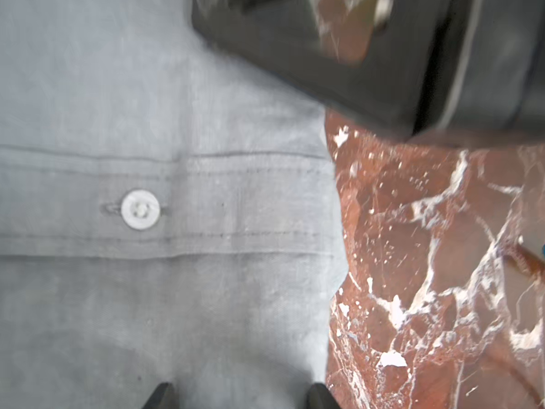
range to pixel (275, 199) (m)	0.108
pixel (313, 297) distance to camera (m)	0.106
measured distance pixel (190, 244) to pixel (313, 297) (m)	0.046
sensor-to-pixel (108, 20) distance (m)	0.104
shallower of pixel (154, 82) and pixel (372, 39)	pixel (372, 39)
